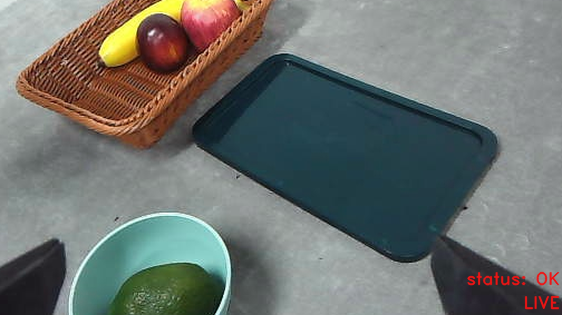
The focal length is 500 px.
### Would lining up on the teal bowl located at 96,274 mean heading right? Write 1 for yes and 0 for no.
0

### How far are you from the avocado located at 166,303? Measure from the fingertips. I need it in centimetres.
The avocado located at 166,303 is located 25.3 cm from the end effector's fingertips.

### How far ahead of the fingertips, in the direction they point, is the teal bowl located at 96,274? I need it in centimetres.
The teal bowl located at 96,274 lies ahead of the gripper tips, along the gripper axis, by 21.5 cm.

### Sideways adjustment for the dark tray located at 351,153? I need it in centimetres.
The left/right gap between the gripper fingers and the dark tray located at 351,153 measures 9.8 cm to the right.

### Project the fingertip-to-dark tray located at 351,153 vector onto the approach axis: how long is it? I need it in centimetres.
Ignoring sideways offset, the dark tray located at 351,153 is ahead of the fingertips along the approach axis by 33.5 cm.

